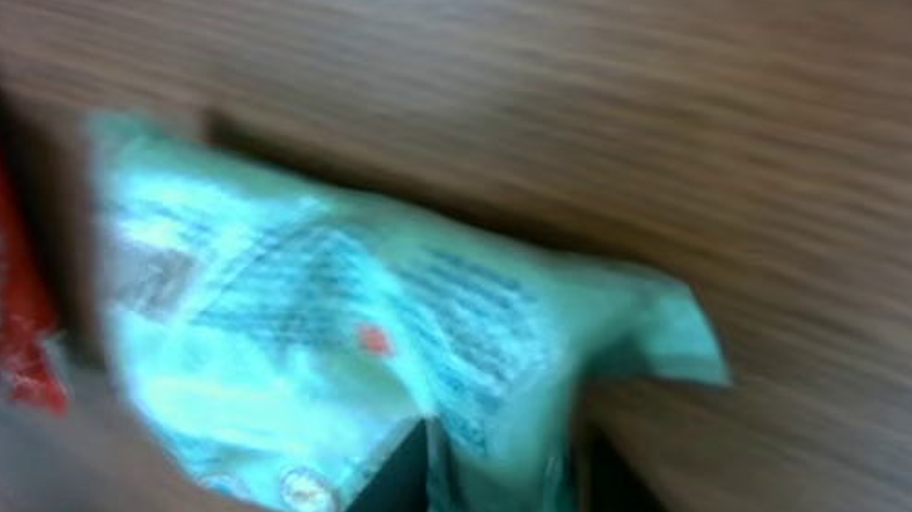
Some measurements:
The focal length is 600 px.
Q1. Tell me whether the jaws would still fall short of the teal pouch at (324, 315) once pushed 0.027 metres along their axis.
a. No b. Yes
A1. a.

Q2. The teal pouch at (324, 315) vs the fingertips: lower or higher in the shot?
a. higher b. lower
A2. a.

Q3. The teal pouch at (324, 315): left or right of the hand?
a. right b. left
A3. b.

